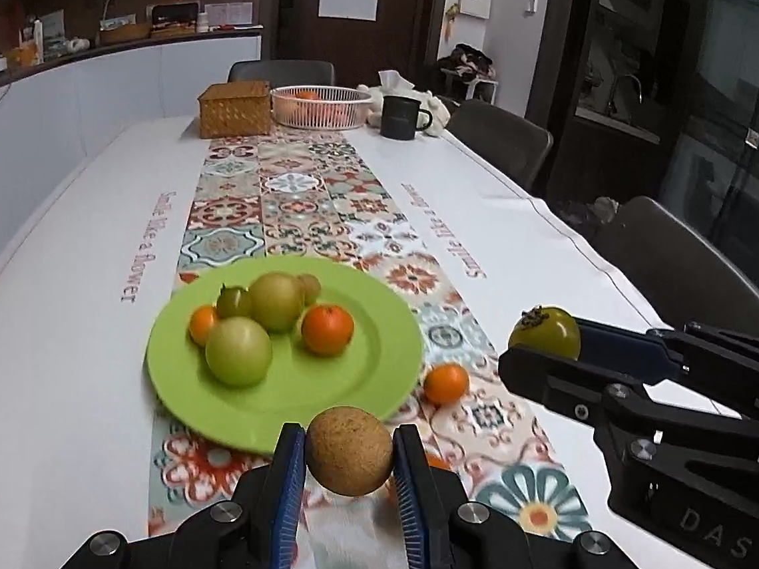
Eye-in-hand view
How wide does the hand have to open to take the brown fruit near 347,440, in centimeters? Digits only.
2.2
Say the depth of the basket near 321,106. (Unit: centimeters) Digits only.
82.7
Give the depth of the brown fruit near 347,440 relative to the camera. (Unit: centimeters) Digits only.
10.4
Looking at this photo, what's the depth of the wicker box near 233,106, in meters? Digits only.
0.750
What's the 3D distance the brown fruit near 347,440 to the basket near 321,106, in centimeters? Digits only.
90.5
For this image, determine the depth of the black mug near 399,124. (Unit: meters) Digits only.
0.833
